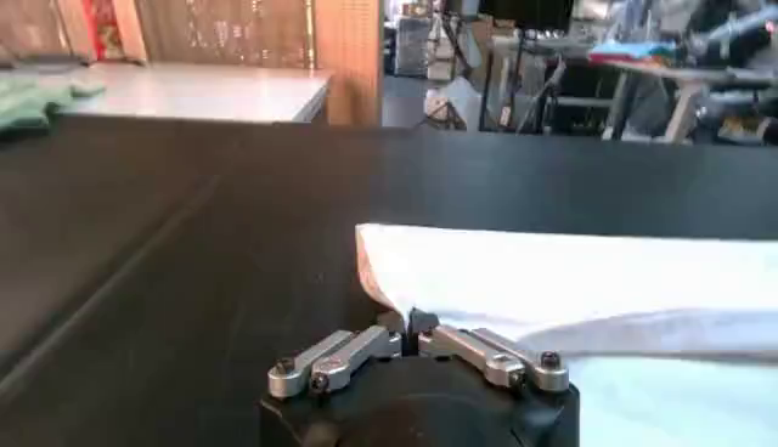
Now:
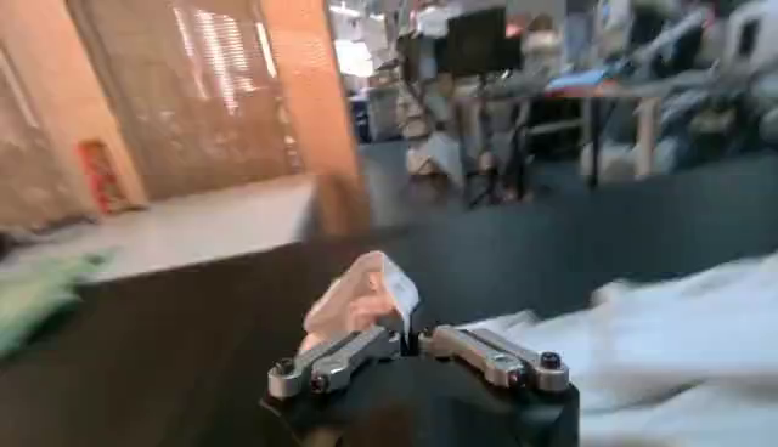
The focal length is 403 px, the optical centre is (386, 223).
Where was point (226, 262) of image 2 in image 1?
[217, 124]
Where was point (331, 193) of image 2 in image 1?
[341, 99]
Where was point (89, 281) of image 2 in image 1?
[64, 111]
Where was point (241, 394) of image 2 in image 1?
[203, 234]
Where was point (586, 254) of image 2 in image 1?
[603, 191]
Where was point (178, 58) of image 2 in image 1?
out of view
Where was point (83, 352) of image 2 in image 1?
[42, 168]
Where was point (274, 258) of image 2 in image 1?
[268, 129]
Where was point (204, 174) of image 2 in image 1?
[213, 47]
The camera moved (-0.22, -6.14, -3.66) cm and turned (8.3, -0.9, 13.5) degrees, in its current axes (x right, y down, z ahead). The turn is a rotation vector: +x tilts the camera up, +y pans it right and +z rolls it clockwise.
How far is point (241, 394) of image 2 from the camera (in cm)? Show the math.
In image 1: (203, 234)
Lens distortion: small
Without the rotation = (203, 234) rotated by (-8.3, 0.9, -13.5) degrees = (221, 335)
Disparity in y = 335 - 394 = -59 px
Pixels from centre = 335 - 223 = 112 px
Depth = (focal length × move down - pixels from centre × move ahead) / disparity = (403 × (-6.14) - 112 × (-3.66)) / (-59) = (-2474.42 - (-409.92)) / (-59) = -2064.5 / (-59) = 35.0 cm
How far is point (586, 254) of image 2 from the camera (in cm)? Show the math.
In image 1: (603, 191)
Lens distortion: small
Without the rotation = (603, 191) rotated by (-8.3, 0.9, -13.5) degrees = (602, 198)
Disparity in y = 198 - 254 = -56 px
Pixels from centre = 198 - 223 = -25 px
Depth = (focal length × move down - pixels from centre × move ahead) / disparity = (403 × (-6.14) - (-25) × (-3.66)) / (-56) = (-2474.42 - 91.5) / (-56) = -2565.92 / (-56) = 45.8 cm
